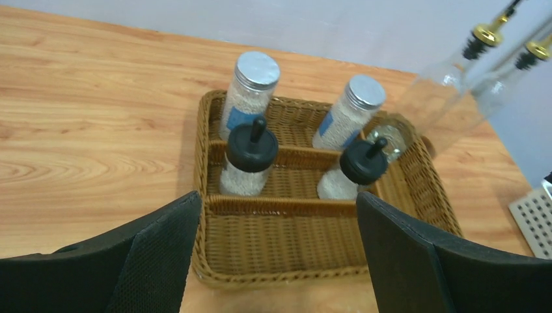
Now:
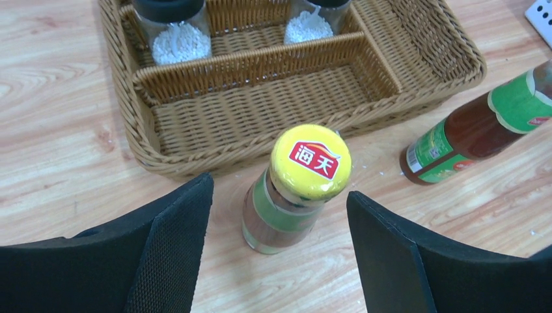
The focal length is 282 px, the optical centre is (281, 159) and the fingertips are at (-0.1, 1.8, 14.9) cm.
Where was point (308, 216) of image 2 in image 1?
out of view
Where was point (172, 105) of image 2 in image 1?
[221, 218]
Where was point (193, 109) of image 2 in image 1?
[236, 225]
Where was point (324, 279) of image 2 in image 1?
out of view
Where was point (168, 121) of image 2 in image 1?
[216, 231]
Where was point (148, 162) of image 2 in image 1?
[200, 274]
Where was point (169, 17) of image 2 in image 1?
[246, 168]
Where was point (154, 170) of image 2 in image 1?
[204, 282]
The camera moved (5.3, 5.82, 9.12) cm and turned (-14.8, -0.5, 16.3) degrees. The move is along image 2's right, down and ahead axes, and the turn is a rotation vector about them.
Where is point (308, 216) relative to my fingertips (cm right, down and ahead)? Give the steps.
Match in image 1: out of view, so can't triangulate
Estimated depth ~ 13.7 cm
Right of the camera = (x - centre x) * depth / focal length = (308 - 281) * 13.7 / 282 = 1.3 cm
Down from the camera = (y - centre y) * depth / focal length = (216 - 159) * 13.7 / 282 = 2.8 cm
Offset = (right, down, depth) - fingertips = (1.3, 2.8, 13.7) - (-0.1, 1.8, 14.9) = (1.4, 1.0, -1.2) cm
Would the fingertips close on that exact spot? yes
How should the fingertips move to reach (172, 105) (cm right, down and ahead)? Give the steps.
Match in image 1: (221, 218)
Lens distortion: small
With the camera's turn undone = (221, 218) rotated by (14.8, 0.5, -16.3) degrees = (233, 159)
Shift in x = 233 - 172 = 61 px
Pixels from centre = 233 - 281 = -48 px
Depth = (focal length * move right - pixels from centre * move ahead) / shift = (282 * 5.3 - (-48) * 9.12) / 61 = (1494.6 - (-437.76)) / 61 = 1932.36 / 61 = 31.7 cm
Right of the camera = (x - centre x) * depth / focal length = (172 - 281) * 31.7 / 282 = -12.3 cm
Down from the camera = (y - centre y) * depth / focal length = (105 - 159) * 31.7 / 282 = -6.1 cm
Offset = (right, down, depth) - fingertips = (-12.3, -6.1, 31.7) - (-0.1, 1.8, 14.9) = (-12.2, -7.9, 16.8) cm
Would the fingertips close on that exact spot? no
